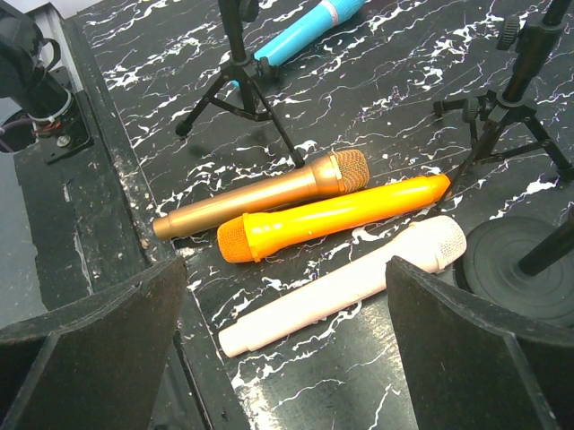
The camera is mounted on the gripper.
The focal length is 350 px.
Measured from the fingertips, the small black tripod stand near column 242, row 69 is 0.274 meters away.
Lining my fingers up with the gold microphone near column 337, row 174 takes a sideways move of 0.051 meters right.
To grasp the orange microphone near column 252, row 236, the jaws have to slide left.
